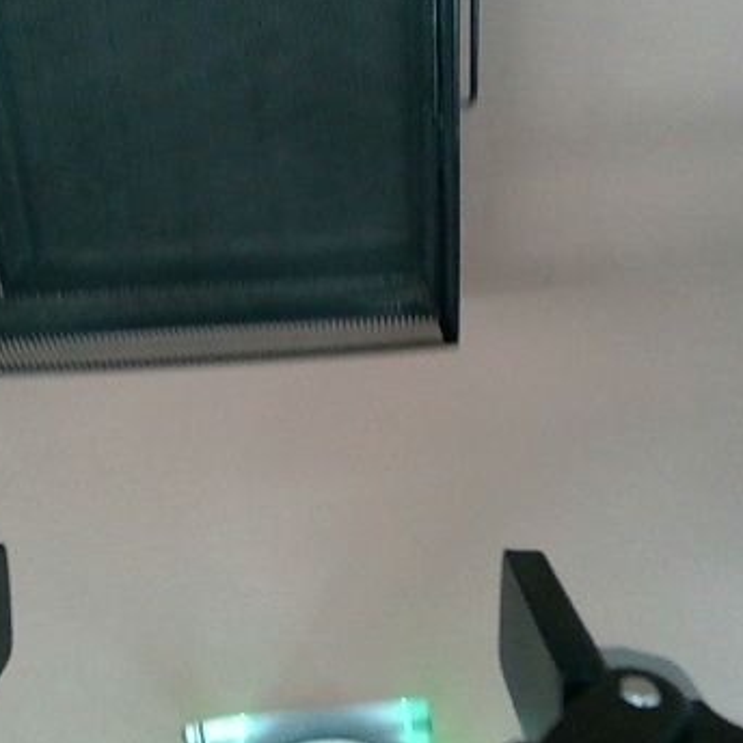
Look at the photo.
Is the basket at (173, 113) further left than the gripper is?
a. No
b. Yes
b.
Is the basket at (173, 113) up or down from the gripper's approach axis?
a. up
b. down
a.
